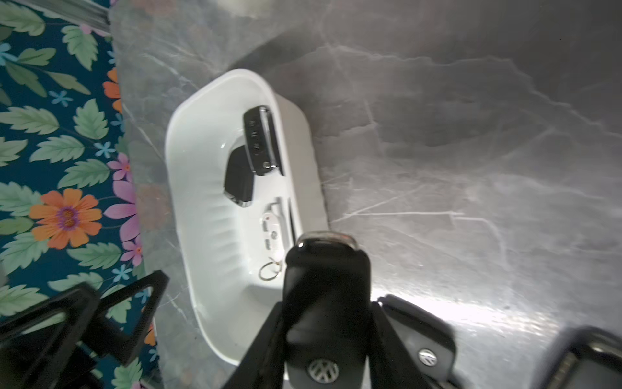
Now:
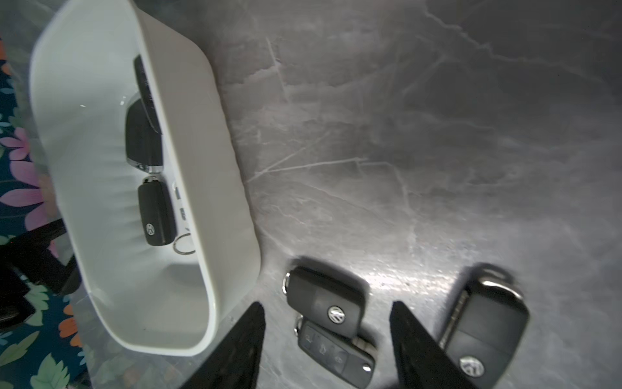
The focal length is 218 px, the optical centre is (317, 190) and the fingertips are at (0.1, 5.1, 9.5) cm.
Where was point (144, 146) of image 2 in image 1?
[242, 184]
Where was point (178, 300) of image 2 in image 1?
[258, 319]
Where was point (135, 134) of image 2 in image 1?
[236, 173]
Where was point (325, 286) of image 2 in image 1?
[415, 327]
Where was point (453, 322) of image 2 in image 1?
[559, 382]
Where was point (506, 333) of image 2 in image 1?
out of view
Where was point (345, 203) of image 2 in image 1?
[437, 251]
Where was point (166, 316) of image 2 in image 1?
[249, 333]
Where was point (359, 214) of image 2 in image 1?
[451, 263]
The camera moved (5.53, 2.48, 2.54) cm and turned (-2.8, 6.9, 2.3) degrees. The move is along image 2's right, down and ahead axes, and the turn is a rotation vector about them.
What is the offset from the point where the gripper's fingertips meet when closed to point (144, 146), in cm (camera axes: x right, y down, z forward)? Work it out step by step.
Same point in image 1: (242, 184)
Lens distortion: small
With the camera's turn undone = (242, 184) rotated by (2.8, -6.9, -2.3) degrees = (211, 176)
Shift in x = 211 - 144 = 67 px
Pixels from centre = 211 - 317 = -106 px
Depth = (focal length * move right - pixels from centre * move ahead) / shift = (218 * 5.53 - (-106) * 2.54) / 67 = (1205.54 - (-269.24)) / 67 = 1474.78 / 67 = 22.0 cm
Right of the camera: about -17.5 cm
Down from the camera: about -4.1 cm
Offset = (right, down, depth) - fingertips = (-17.5, -4.1, 22.0) - (0.1, 5.1, 9.5) = (-17.6, -9.2, 12.5) cm
Would the fingertips close on that exact spot? no
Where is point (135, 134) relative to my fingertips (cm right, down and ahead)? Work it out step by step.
Same point in image 1: (236, 173)
Lens distortion: small
With the camera's turn undone = (236, 173) rotated by (2.8, -6.9, -2.3) degrees = (203, 165)
Shift in x = 203 - 135 = 68 px
Pixels from centre = 203 - 317 = -114 px
Depth = (focal length * move right - pixels from centre * move ahead) / shift = (218 * 5.53 - (-114) * 2.54) / 68 = (1205.54 - (-289.56)) / 68 = 1495.1 / 68 = 22.0 cm
Right of the camera: about -18.4 cm
Down from the camera: about -5.3 cm
Offset = (right, down, depth) - fingertips = (-18.4, -5.3, 22.0) - (0.1, 5.1, 9.5) = (-18.5, -10.4, 12.5) cm
Would the fingertips close on that exact spot? no
